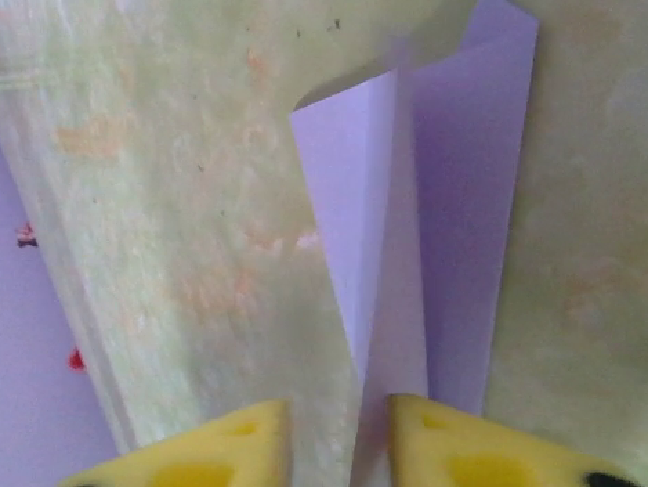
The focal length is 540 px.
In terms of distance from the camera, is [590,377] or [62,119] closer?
[590,377]

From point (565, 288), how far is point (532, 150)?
0.095 ft

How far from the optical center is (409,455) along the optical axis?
2.90 inches

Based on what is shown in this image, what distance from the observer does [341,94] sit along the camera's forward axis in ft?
0.461

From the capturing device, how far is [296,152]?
167mm

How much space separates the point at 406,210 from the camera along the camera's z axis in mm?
126

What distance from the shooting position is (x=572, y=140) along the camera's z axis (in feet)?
0.321

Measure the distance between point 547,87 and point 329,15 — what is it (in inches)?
2.50

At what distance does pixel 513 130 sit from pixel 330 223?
70 millimetres

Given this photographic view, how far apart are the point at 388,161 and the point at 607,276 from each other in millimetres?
53

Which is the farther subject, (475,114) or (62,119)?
(62,119)

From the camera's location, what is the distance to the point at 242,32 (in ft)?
0.556

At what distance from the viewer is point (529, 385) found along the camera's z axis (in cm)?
12.5

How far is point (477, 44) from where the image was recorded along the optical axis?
105 millimetres

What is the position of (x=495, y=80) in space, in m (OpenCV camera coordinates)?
(0.033, -0.032, 0.103)

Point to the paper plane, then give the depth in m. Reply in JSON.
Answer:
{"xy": [435, 224], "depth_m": 0.121}

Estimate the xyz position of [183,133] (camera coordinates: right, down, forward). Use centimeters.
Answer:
(-6.0, -4.7, 22.8)

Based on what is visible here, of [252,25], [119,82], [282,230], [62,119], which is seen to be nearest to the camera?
[252,25]
